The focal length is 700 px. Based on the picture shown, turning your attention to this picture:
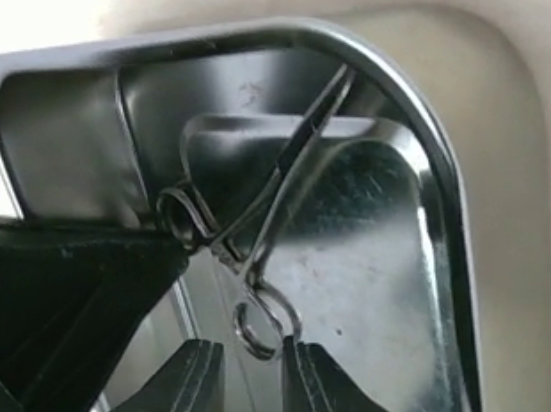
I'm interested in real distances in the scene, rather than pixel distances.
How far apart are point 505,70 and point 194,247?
0.135 m

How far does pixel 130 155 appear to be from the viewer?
0.802 feet

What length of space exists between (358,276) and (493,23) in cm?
7.9

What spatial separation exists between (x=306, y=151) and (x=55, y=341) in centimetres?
9.0

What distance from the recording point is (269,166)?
19.9 centimetres

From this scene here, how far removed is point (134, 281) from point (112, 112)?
0.059m

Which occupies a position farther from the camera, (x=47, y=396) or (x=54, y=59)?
(x=47, y=396)

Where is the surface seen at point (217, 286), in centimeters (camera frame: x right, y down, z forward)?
(-2.0, 2.8, 24.1)

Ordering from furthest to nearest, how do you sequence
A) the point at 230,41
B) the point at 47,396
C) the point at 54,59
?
the point at 47,396, the point at 54,59, the point at 230,41

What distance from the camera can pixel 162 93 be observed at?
0.219 meters

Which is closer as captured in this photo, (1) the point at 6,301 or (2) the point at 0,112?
(1) the point at 6,301

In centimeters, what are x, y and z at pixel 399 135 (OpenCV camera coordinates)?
(2.8, -1.6, 16.3)

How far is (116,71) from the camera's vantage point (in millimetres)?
230

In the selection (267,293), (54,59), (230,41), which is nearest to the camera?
(230,41)

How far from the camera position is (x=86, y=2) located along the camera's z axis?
0.732ft

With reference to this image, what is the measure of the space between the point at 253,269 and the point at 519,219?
0.109 metres

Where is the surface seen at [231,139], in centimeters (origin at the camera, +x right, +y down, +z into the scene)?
(-1.3, -1.9, 20.5)

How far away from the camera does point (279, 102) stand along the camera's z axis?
7.30 inches

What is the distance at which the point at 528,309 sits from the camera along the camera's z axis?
14.0 cm

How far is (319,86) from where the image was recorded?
173mm

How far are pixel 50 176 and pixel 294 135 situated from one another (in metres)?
0.090

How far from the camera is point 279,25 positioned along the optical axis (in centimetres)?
11.8
